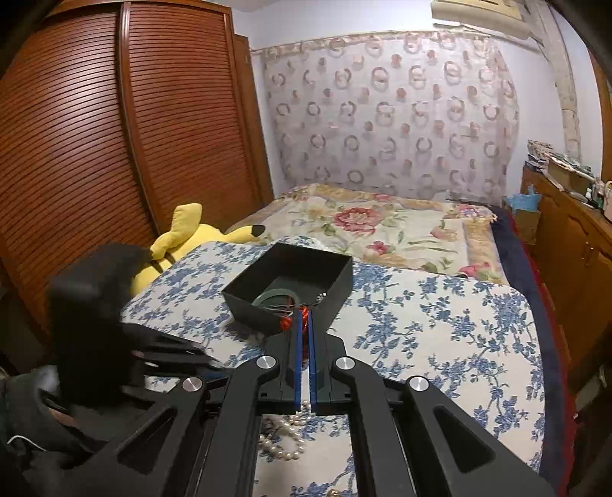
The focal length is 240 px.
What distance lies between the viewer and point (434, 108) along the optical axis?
1414 millimetres

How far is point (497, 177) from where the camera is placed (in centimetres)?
140.7

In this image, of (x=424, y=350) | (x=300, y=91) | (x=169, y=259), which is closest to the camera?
(x=424, y=350)

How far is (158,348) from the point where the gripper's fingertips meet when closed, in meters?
0.120

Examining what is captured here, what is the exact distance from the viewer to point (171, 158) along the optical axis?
859mm

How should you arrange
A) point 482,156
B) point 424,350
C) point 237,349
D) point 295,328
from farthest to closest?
point 482,156 → point 237,349 → point 424,350 → point 295,328

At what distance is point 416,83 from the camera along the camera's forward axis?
4.458 ft

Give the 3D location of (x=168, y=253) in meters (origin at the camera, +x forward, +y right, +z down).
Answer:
(0.701, -0.460, -0.016)

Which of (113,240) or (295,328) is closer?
(295,328)

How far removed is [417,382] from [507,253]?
1.087 meters

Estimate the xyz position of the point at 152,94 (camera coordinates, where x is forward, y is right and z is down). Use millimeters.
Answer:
(660, -650, -699)

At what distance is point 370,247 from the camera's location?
3.039ft

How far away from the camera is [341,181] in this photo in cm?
215.1

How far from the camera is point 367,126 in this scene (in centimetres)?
176.3

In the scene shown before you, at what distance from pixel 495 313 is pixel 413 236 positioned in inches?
30.61

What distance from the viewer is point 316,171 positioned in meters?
2.213

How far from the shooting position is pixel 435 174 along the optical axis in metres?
1.715

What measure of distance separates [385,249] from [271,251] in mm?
659

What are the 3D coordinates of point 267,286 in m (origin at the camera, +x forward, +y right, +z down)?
(0.367, -0.058, 0.044)

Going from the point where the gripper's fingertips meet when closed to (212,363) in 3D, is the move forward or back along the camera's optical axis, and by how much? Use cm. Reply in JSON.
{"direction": "forward", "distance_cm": 3.0}

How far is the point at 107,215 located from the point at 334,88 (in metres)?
1.960

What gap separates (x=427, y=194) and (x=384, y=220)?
3.496 ft

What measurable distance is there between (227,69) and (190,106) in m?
0.394

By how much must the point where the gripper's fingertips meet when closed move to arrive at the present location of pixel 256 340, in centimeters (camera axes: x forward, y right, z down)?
(15.7, -6.3, 6.9)

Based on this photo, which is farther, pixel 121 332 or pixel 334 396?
pixel 121 332

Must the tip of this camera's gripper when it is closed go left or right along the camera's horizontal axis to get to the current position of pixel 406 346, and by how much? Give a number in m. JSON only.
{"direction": "right", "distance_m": 0.116}

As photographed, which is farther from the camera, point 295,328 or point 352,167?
point 352,167
